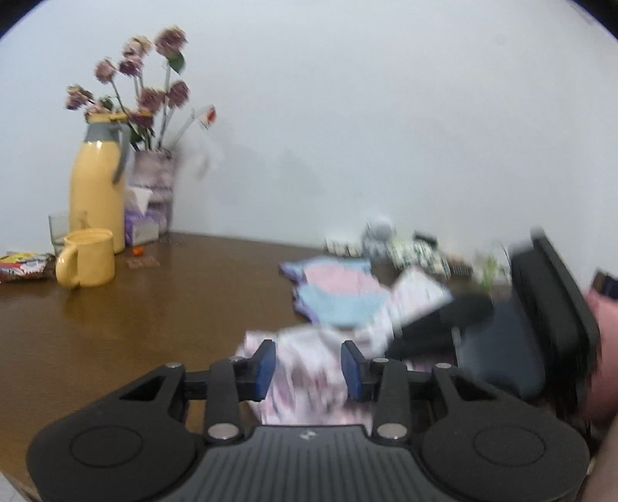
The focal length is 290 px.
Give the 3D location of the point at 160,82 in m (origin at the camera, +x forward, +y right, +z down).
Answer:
(0.656, -0.463, -0.615)

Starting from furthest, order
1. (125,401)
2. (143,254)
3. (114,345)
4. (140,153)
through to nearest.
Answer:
(140,153), (143,254), (114,345), (125,401)

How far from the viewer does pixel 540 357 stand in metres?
0.127

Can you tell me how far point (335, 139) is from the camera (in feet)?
2.534

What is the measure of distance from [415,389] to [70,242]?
1.641ft

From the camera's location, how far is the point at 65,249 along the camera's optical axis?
1.071 ft

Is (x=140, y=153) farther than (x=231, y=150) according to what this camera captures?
No

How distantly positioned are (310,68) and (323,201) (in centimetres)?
42.4

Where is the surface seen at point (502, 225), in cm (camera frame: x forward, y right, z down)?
(88.7, 72.6, -20.0)

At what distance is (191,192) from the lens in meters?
0.793

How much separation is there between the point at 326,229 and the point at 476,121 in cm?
66.4

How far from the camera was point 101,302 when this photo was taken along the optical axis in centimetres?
34.4

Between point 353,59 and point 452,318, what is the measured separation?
85.1 cm

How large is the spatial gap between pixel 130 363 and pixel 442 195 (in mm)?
935

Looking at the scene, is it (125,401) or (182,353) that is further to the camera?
(182,353)

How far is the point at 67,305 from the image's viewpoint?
0.308m

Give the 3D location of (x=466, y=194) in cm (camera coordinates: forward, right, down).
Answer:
(84.5, 53.8, -29.0)

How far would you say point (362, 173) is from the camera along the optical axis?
0.811 meters

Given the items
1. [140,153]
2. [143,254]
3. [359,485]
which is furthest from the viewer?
[140,153]

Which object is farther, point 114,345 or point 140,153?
point 140,153

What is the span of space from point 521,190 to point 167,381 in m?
1.209

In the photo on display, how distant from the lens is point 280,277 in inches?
22.30

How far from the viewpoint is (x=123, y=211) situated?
54.5 centimetres
